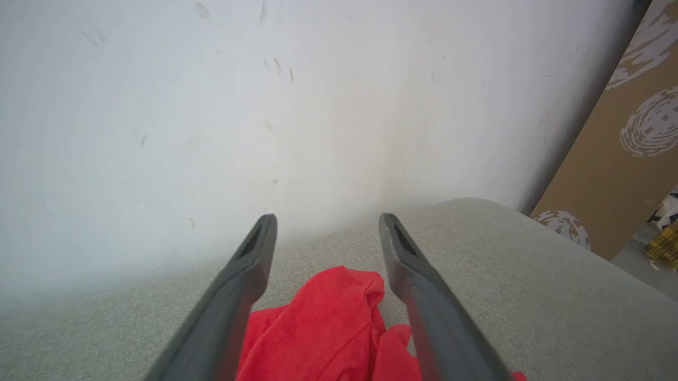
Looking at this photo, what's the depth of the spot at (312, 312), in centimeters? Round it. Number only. 19
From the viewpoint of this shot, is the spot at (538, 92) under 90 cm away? Yes.
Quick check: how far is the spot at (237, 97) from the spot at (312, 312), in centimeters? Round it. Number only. 27
